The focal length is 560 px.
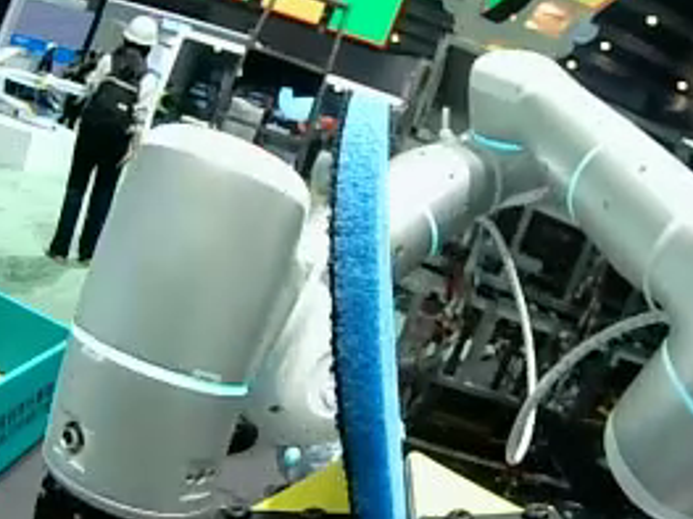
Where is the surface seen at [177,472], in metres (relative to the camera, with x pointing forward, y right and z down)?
(0.240, -0.081, 0.099)

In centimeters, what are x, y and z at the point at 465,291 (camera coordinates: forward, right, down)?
(230.6, 49.5, 13.3)

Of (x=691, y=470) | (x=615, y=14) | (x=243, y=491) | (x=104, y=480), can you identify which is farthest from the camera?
(x=615, y=14)

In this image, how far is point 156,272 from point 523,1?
645.1cm

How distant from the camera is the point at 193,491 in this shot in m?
0.251

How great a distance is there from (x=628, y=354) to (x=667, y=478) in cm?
238.8

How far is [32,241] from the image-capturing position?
361.5 cm

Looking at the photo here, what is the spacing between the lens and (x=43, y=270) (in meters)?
3.246

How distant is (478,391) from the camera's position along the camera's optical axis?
272.4 cm

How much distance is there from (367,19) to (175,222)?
6711 mm

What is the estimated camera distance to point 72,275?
337.8 centimetres

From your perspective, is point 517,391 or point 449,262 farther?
point 517,391

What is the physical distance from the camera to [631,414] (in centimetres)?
31.8

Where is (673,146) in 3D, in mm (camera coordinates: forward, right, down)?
(2142, 1441, -510)

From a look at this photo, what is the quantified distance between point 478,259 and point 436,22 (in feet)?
16.414

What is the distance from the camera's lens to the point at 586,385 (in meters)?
2.760

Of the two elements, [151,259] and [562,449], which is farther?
[562,449]

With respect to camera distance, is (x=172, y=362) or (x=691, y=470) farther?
(x=691, y=470)

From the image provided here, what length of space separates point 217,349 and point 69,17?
7.576 meters

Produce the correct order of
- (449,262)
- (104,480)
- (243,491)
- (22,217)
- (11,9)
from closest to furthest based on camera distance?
(104,480) → (243,491) → (449,262) → (22,217) → (11,9)

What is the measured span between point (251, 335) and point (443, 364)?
2551mm

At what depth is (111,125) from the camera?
10.685ft

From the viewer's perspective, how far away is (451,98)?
7.321ft
